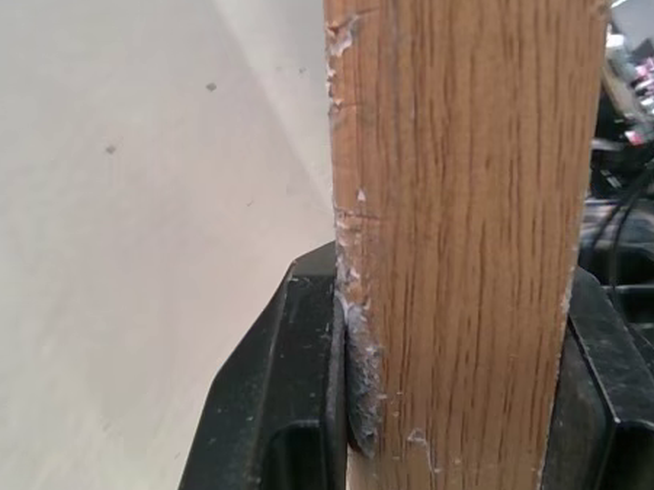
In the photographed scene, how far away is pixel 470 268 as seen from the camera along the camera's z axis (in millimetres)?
64

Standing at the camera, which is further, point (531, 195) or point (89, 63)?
point (89, 63)

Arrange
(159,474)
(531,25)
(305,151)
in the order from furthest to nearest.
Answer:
1. (305,151)
2. (159,474)
3. (531,25)

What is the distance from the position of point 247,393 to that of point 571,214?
0.041 metres

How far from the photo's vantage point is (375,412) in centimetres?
7.5

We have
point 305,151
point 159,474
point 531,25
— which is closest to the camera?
point 531,25

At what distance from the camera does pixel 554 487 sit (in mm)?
74

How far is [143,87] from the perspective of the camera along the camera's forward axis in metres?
0.191

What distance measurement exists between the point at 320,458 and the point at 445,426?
0.067 ft

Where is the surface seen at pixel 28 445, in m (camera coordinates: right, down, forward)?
(-0.065, 0.044, 0.131)

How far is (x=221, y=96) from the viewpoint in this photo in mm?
218

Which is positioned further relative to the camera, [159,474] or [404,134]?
[159,474]

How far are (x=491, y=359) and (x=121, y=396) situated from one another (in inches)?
4.36

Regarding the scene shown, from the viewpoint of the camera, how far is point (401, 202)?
6.3 centimetres

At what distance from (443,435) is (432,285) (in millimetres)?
23

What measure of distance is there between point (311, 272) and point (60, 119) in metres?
0.115

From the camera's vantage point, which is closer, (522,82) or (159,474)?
(522,82)

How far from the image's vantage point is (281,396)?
2.51 inches

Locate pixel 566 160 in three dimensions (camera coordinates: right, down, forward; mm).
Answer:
(26, -9, 61)

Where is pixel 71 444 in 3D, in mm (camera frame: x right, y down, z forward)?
(-58, 46, 137)

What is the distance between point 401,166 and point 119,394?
0.116 metres

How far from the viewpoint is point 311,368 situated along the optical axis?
0.066 m

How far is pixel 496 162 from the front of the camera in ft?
0.202
